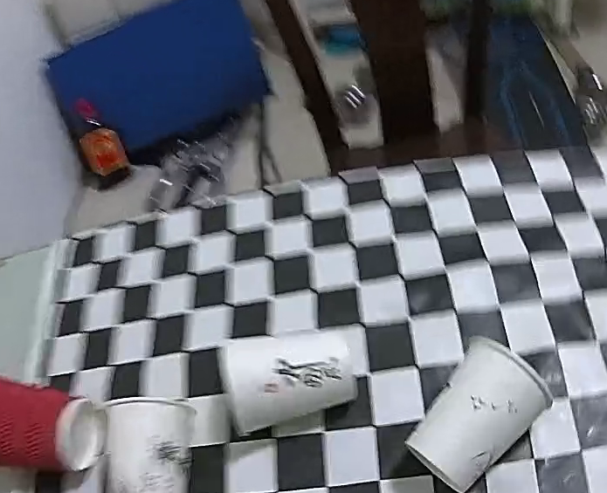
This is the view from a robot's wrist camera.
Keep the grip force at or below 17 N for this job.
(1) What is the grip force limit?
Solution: 17 N
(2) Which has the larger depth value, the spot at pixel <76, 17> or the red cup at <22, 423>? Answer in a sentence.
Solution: When the spot at pixel <76, 17> and the red cup at <22, 423> are compared by camera distance, the farther is the spot at pixel <76, 17>.
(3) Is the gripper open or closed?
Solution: Can't tell, gripper not visible
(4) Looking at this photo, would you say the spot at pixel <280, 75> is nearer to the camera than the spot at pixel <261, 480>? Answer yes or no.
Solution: No
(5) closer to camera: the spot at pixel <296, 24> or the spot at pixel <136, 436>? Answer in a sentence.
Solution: In the comparison between the spot at pixel <296, 24> and the spot at pixel <136, 436>, the closer to the camera is the spot at pixel <136, 436>.
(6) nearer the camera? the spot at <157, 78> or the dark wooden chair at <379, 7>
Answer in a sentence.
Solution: Comparing the spot at <157, 78> with the dark wooden chair at <379, 7>, the nearer to the camera is the dark wooden chair.
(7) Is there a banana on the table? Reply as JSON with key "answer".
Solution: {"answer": "no"}
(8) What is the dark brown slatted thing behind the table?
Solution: It is a wooden chair.
